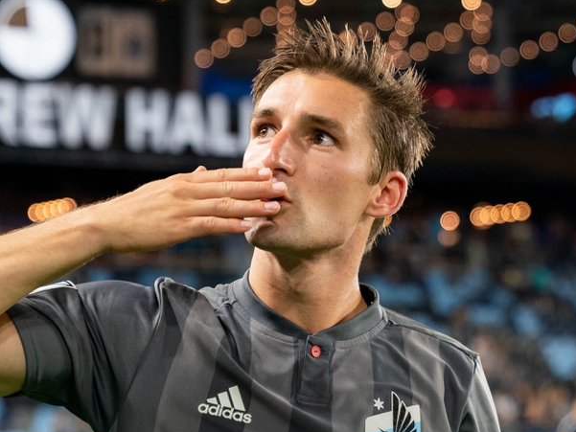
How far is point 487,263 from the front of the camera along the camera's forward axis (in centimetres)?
2711

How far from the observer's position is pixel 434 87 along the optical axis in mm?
34834

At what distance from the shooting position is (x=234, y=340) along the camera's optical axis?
2.65 meters

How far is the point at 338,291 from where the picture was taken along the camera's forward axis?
2.80m

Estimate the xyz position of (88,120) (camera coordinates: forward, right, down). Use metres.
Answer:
(23.53, -4.17, -2.01)

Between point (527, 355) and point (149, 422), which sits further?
point (527, 355)

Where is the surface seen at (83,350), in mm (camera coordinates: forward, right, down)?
(2461, -446, 293)

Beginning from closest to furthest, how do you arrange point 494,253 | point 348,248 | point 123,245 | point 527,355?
point 123,245
point 348,248
point 527,355
point 494,253

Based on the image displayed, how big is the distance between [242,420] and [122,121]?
22505 mm

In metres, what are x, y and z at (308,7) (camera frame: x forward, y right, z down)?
(29.23, 0.52, -5.38)

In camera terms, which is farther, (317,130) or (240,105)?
(240,105)

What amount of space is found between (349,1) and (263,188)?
87.6ft

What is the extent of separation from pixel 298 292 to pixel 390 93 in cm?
54

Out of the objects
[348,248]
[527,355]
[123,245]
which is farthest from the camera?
[527,355]

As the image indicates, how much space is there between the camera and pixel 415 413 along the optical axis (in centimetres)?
268

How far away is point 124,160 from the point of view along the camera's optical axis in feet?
81.5

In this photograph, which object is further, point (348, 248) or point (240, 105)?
point (240, 105)

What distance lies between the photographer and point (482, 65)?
34974mm

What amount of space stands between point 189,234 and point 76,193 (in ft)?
85.1

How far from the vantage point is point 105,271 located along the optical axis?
838 inches

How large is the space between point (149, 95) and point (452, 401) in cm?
2213

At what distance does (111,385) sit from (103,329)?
0.13m

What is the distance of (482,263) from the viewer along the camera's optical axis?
2704cm
